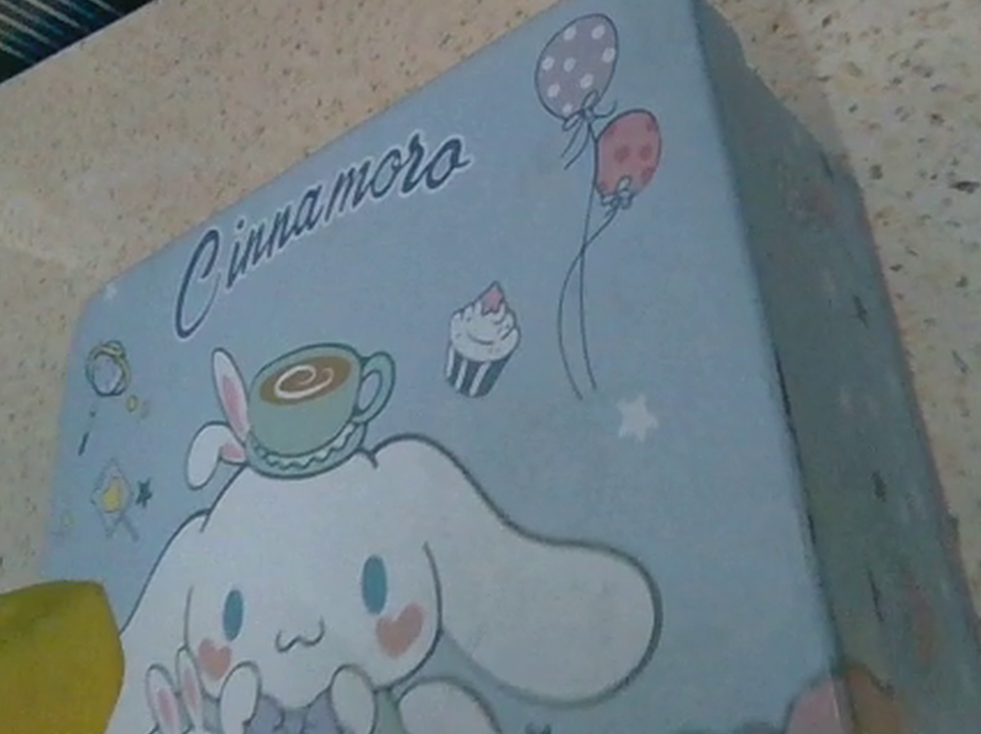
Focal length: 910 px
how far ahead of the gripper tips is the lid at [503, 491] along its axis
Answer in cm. 3.0
